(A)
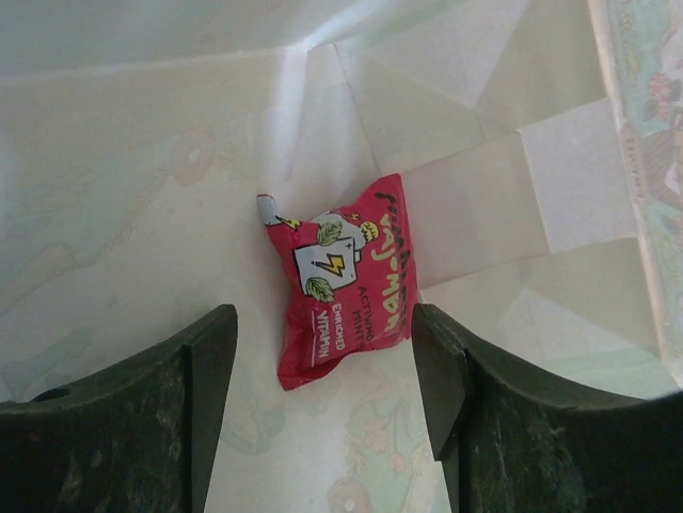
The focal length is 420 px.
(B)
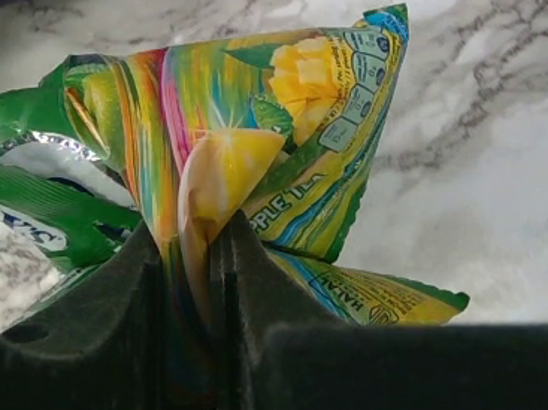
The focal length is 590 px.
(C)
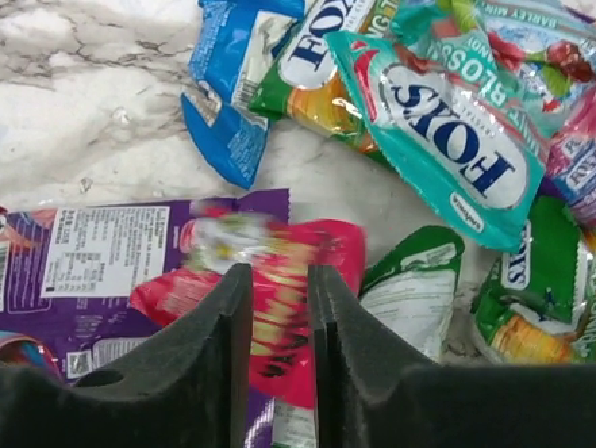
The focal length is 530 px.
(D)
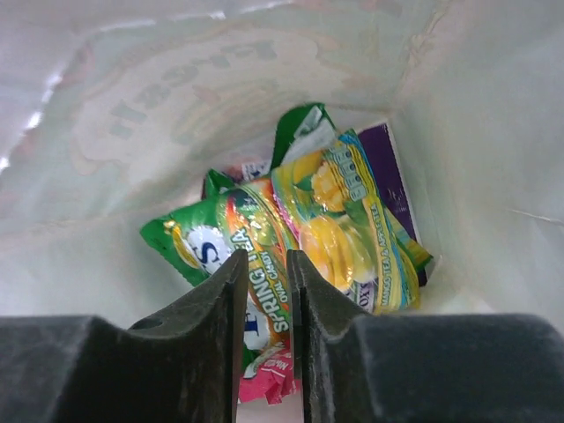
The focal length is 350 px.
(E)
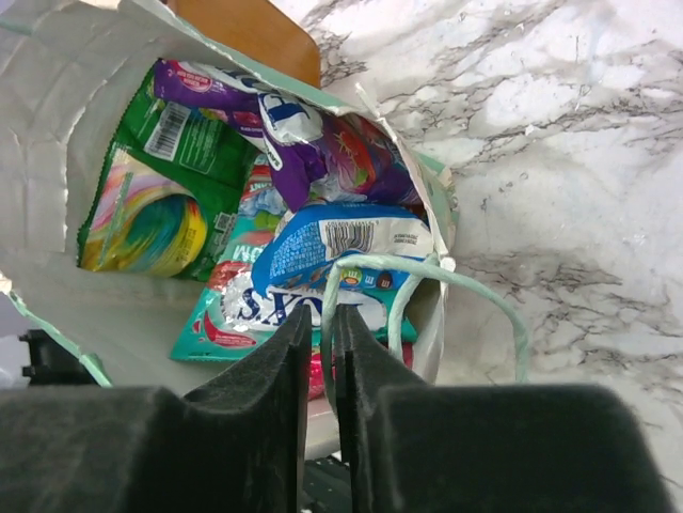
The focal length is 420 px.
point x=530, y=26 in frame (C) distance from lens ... 0.27 m
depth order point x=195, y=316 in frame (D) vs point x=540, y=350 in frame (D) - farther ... point x=195, y=316 in frame (D)
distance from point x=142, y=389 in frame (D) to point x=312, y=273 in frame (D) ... 0.07 m
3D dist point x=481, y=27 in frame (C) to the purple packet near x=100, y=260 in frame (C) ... 0.21 m
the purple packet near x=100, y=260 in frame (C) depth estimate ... 0.27 m
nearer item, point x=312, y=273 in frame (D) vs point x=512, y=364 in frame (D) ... point x=512, y=364 in frame (D)
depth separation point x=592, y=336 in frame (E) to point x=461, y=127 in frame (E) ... 0.08 m
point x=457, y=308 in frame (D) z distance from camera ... 0.27 m
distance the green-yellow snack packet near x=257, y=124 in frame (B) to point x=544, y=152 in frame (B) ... 0.13 m
